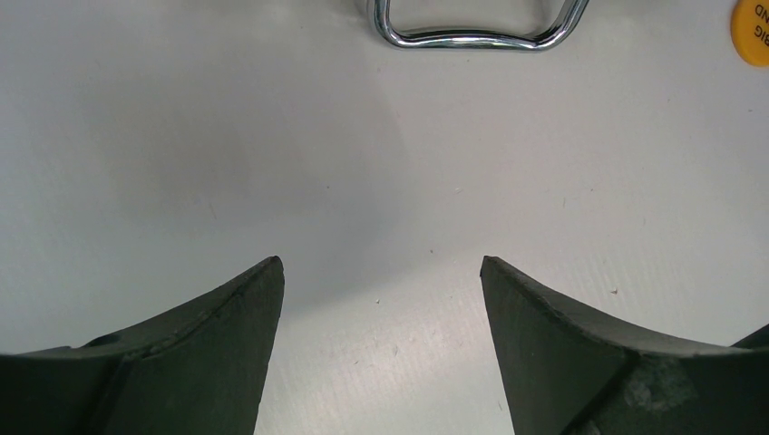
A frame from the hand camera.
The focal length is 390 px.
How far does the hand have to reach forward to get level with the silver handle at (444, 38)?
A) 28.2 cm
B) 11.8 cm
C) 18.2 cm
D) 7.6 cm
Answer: B
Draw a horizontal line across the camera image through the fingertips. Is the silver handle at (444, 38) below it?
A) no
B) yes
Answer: A
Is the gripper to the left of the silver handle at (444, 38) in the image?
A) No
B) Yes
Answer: B
